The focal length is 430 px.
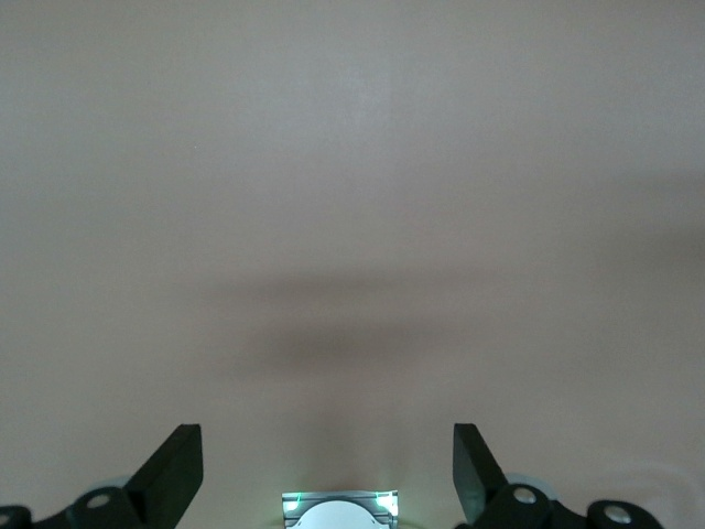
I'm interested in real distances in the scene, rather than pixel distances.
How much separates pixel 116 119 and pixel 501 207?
55.1cm

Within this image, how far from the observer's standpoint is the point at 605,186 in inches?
24.07

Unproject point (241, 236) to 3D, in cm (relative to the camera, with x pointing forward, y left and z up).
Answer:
(61.7, 16.5, 4.8)

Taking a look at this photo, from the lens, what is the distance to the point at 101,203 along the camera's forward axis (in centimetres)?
60.2

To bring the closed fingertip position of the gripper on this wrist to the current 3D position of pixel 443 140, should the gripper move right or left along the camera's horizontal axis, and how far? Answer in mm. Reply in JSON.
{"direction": "right", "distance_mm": 132}

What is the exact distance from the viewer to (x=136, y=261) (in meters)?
0.622

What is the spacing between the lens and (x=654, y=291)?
2.131ft

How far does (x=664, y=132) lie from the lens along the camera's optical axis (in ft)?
1.955

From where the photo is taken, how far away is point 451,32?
0.560 meters

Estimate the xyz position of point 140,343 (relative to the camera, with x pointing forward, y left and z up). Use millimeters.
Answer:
(652, 331, -113)

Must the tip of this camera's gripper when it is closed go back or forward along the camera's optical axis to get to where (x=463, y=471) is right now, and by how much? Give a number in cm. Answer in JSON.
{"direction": "back", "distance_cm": 2.6}

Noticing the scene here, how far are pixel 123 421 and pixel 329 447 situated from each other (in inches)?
13.17

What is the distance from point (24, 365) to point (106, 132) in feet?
1.260

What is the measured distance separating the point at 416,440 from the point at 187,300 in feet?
1.403

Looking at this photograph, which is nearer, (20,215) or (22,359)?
(20,215)

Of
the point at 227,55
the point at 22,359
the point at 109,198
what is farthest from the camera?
the point at 22,359

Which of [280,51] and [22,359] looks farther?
[22,359]

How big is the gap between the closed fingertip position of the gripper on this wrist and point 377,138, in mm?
492

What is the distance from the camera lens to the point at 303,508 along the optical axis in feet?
2.388

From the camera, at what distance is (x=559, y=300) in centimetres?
65.0

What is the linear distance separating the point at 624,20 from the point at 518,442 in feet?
2.098

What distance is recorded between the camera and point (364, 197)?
608mm

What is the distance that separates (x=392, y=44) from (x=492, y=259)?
0.330 m

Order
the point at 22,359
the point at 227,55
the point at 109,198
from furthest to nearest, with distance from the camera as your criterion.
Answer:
1. the point at 22,359
2. the point at 109,198
3. the point at 227,55

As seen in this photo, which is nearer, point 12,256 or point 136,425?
point 12,256

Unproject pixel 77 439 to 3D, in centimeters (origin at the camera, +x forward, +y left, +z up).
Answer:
(68.7, 45.2, -27.6)

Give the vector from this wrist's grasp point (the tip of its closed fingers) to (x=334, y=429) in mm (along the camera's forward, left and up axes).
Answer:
(528, 25, -198)
